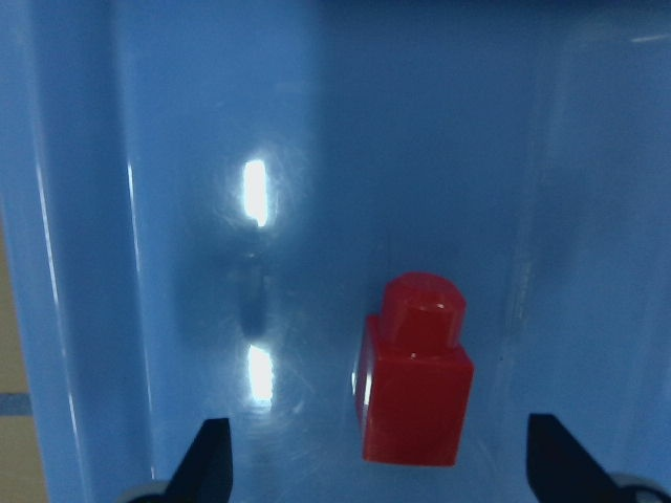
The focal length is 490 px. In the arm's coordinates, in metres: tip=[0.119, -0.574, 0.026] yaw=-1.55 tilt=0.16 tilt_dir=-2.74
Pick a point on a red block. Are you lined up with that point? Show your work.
Red block: at (415, 367)
Where the gripper would land: (376, 427)
Gap right in the image ≈ 0.012 m
Gap up in the image ≈ 0.023 m
Image right, in the arm's axes = (cos(yaw), sin(yaw)) = (cos(-1.55), sin(-1.55)) = (0.021, -1.000)
Image up, in the arm's axes = (-sin(yaw), cos(yaw)) = (1.000, 0.021)
Move = gap right · image right + gap up · image up = 0.012 · (0.021, -1.000) + 0.023 · (1.000, 0.021) = (0.023, -0.012) m
New position = tip + move = (0.119, -0.574) + (0.023, -0.012) = (0.142, -0.586) m
Distance to move = √(0.023² + (-0.012)²) = 0.026 m
Lined up (within 0.02 m)? 0.026 ≥ 0.02, so no
